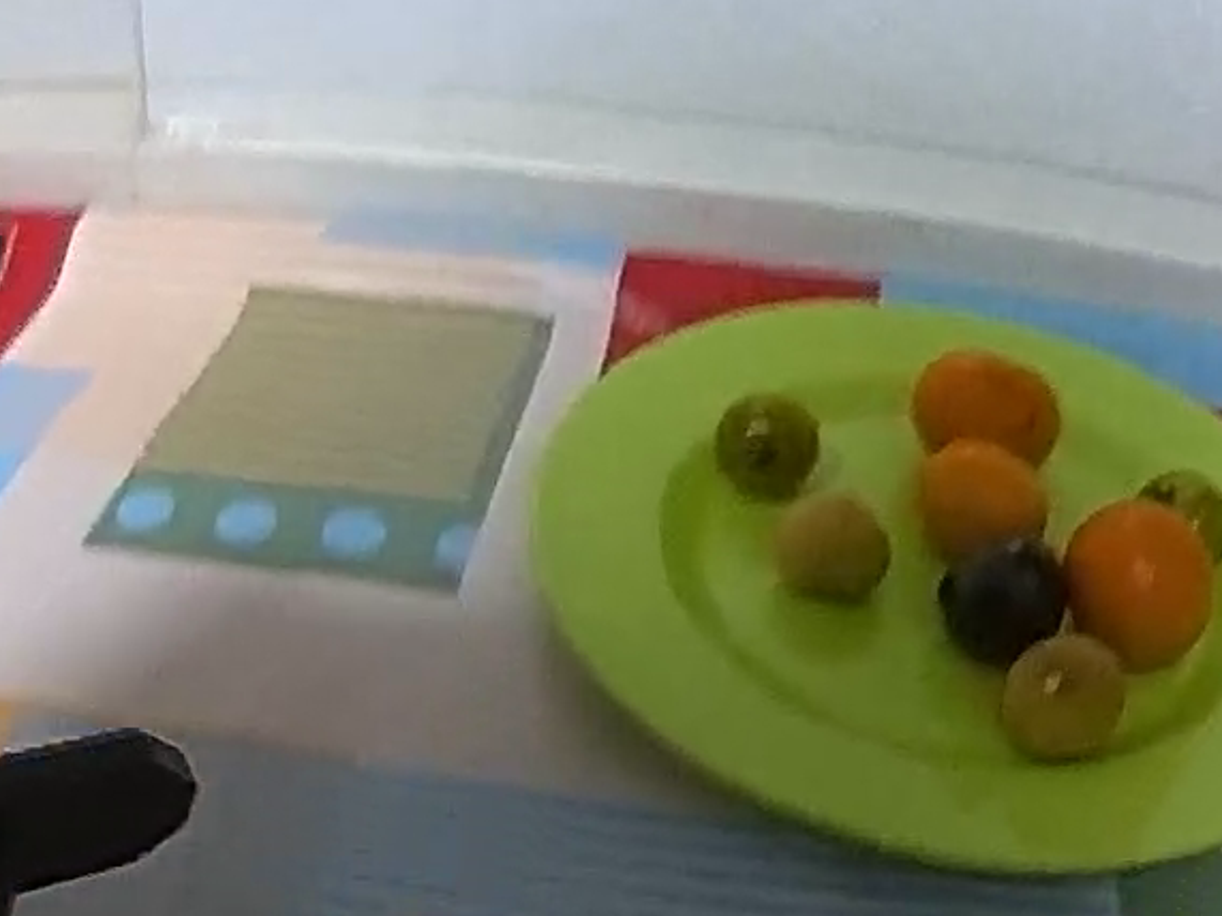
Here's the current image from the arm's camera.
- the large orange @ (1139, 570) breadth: 36 mm
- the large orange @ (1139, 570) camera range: 301 mm
